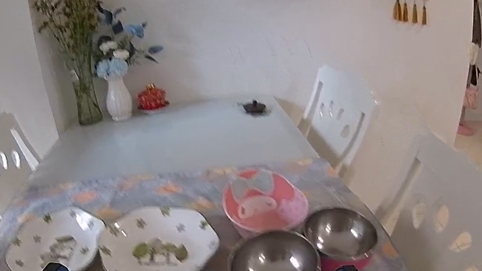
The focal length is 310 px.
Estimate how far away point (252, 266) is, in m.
0.414
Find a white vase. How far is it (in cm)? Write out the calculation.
Pixel: (117, 99)
Edge pixels: (119, 76), (119, 121)
Span in pixels = 121 - 76 = 45 px
Real span: about 15.8 cm
Depth = focal length * real span / span in pixels = 310 * 15.8 / 45 = 108.8 cm
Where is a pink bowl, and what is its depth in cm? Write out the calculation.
Pixel: (259, 202)
Edge pixels: (223, 207), (302, 193)
Span in pixels = sqrt((302 - 223)^2 + (207 - 193)^2) = 80 px
Real span: about 13.7 cm
Depth = focal length * real span / span in pixels = 310 * 13.7 / 80 = 53.1 cm
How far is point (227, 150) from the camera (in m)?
0.794
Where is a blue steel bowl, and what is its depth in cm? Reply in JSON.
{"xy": [273, 269], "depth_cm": 41.2}
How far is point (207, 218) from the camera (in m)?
0.572
